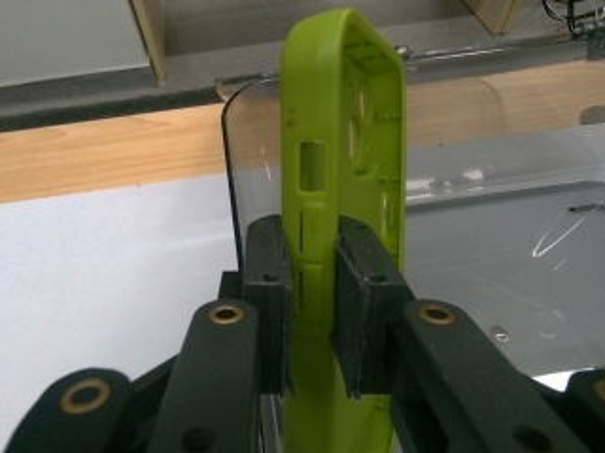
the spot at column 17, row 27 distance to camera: 109 centimeters
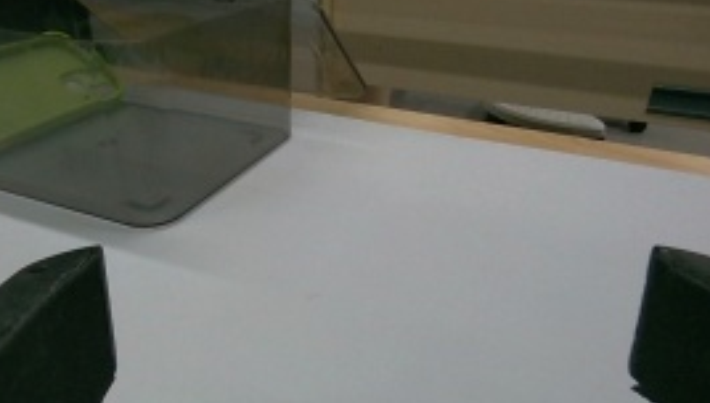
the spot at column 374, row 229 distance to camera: 31 centimeters
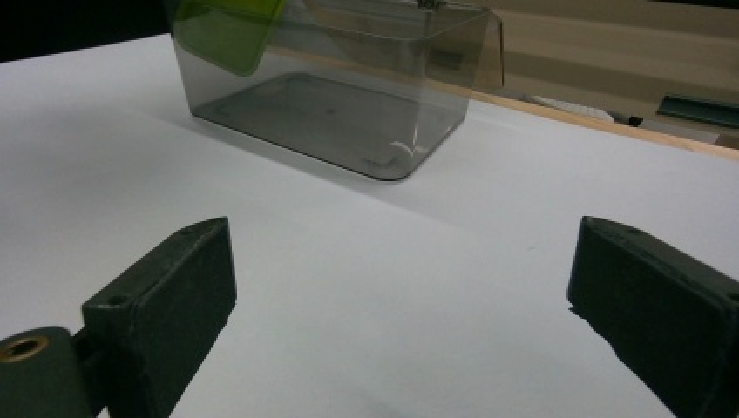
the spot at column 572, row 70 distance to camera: 124 centimeters
